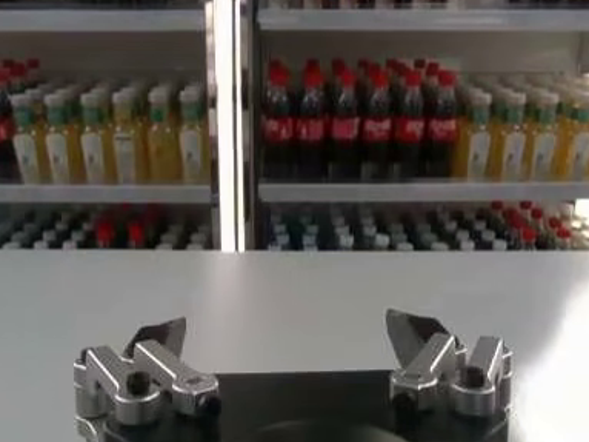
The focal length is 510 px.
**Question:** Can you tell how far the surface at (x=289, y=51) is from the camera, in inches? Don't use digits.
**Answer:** Fifty-three inches.

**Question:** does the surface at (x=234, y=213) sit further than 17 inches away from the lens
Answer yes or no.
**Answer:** Yes.

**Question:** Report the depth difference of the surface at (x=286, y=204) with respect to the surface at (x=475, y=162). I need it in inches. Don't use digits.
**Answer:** Ten inches.

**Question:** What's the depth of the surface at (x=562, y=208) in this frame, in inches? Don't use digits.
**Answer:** Fifty-five inches.

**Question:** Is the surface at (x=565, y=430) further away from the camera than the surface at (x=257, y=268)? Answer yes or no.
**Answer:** No.

